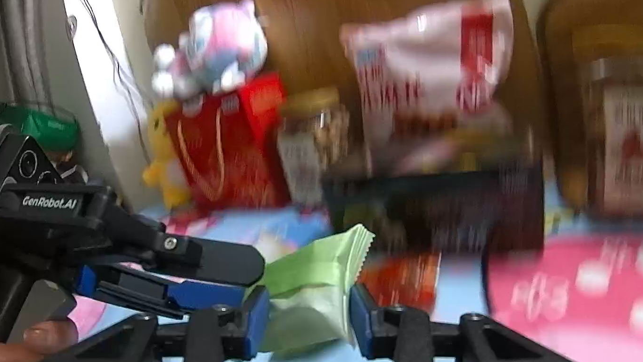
Let me know the length of the gold-lidded nut jar at pixel column 314, row 128. 15.5 centimeters
I need to know which is nearer the camera, the gold-lidded nut jar at pixel column 314, row 128 or the dark box. the dark box
Do you know how wide the gold-lidded nut jar at pixel column 314, row 128 is? 9.6 centimeters
If I drew a straight line from the dark box at pixel column 453, row 193 to the plush toy at pixel column 222, row 49, how long would it be? 38.8 centimeters
Tell me how far into the scene the pink-white snack bag at pixel column 432, row 66 sits, measured from the camera. 37.0 centimeters
